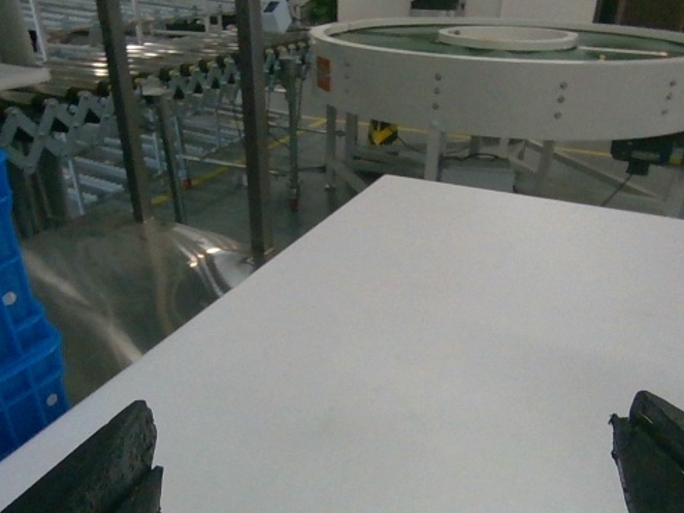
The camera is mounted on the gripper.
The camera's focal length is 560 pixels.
**Question:** depth of the spot at (212, 491)
I need it in cm. A rough figure will do. Say it as you would aloud.
**Answer:** thirty-nine centimetres

**Question:** Of the spot at (307, 409) and the spot at (490, 298), which has the smaller depth?
**Answer:** the spot at (307, 409)

**Question:** Calculate the distance from the spot at (417, 392) to the spot at (490, 298). I need it in cm. A rough figure will do. Say it as you would aloud.
**Answer:** twenty centimetres

**Question:** Can you tell how far the spot at (470, 430) is from the camera, in cm? A rough figure will do. Say it as you would aloud.
**Answer:** forty-four centimetres

